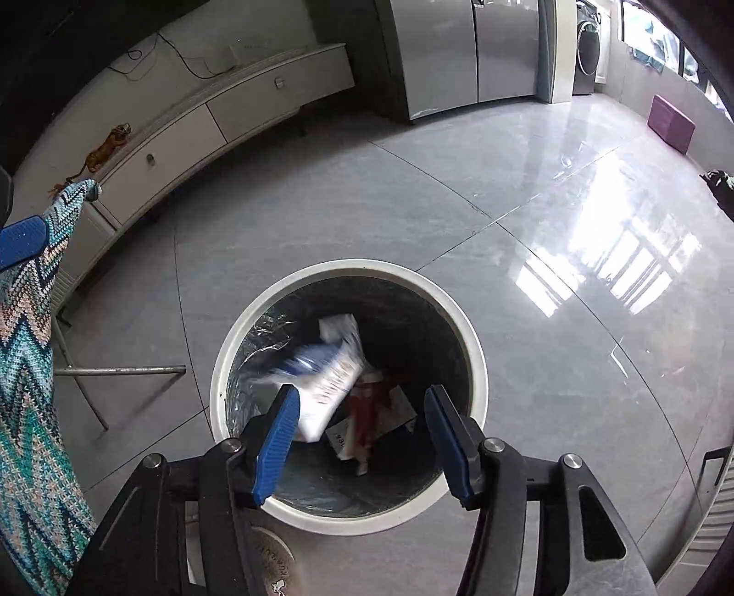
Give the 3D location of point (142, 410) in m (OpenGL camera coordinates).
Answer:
(-0.581, -0.240, -0.551)

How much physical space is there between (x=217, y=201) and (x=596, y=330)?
3.939 feet

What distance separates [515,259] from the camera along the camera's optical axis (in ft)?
1.810

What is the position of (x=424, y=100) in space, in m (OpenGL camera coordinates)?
(0.227, 0.807, -0.787)

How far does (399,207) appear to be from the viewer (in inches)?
26.73

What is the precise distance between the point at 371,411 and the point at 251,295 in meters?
0.423

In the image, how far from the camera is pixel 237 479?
64 millimetres

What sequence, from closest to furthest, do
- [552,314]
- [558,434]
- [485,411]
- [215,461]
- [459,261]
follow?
[215,461]
[485,411]
[558,434]
[552,314]
[459,261]

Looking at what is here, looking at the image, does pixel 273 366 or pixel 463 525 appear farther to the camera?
pixel 463 525

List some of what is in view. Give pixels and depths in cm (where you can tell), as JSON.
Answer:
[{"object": "white low cabinet", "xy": [220, 115], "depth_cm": 74.3}, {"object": "metal leg", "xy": [119, 369]}]

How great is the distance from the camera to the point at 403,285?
0.881 ft

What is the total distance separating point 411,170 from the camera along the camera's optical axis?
2.445 feet

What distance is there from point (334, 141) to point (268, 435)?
109.1 centimetres

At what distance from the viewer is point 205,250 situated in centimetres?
75.9

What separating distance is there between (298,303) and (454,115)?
1120 millimetres

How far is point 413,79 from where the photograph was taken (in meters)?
0.699

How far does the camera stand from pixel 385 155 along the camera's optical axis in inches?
31.64

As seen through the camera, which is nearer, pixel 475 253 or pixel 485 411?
pixel 485 411
